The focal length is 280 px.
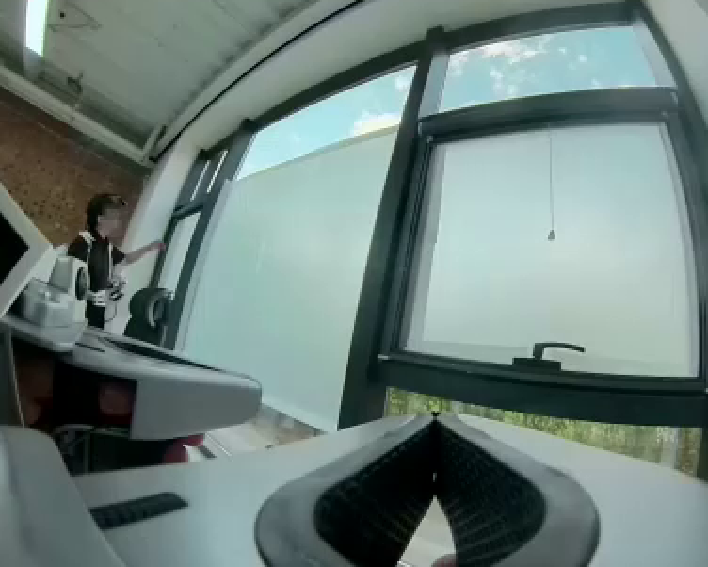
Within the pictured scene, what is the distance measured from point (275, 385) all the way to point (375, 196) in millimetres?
873

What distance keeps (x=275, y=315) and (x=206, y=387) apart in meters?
1.224

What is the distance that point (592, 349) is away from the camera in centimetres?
51.2

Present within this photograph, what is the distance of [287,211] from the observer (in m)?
1.450

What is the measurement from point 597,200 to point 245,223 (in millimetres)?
1747

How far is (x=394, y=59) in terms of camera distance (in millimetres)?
1290

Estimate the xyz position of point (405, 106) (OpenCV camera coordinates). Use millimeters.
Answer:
(169, -684, 978)

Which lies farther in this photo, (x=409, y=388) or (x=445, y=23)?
(x=445, y=23)

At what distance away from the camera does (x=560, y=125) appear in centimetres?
64.8

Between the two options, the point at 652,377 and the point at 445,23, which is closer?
the point at 652,377

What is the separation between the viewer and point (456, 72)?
102.5 centimetres

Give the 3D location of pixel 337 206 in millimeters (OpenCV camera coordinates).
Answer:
(-74, -325, 1204)

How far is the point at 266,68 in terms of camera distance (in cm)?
164.2

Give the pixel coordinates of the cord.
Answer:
(552, 198)

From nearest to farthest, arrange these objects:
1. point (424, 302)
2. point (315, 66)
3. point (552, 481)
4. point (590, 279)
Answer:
point (552, 481), point (590, 279), point (424, 302), point (315, 66)

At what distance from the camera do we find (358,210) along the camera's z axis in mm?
1116

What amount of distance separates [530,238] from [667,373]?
1.650ft

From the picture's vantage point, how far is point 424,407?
76.4 cm
